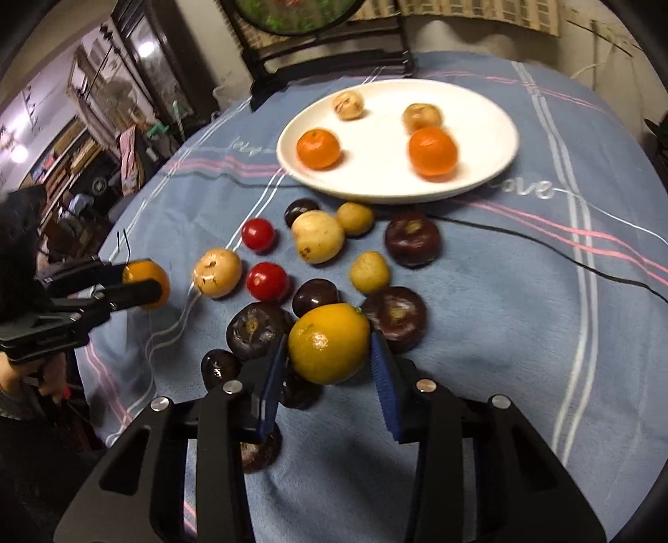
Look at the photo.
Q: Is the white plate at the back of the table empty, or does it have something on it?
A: The white plate has a few round items on it, two of them orange.
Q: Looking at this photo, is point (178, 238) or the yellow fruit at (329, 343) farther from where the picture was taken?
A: point (178, 238)
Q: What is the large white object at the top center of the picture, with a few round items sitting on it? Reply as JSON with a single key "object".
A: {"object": "plate"}
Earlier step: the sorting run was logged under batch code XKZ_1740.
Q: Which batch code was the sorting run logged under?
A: The sorting run was logged under batch code XKZ_1740.
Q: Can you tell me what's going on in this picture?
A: A black gripper reaches over a blue cloth scattered with small round fruits or vegetables, with a white plate holding a few more behind them and a second black gripper holding an orange item at the left.
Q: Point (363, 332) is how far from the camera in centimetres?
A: 11.2 cm
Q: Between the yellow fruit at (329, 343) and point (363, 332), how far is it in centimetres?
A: 1.7 cm
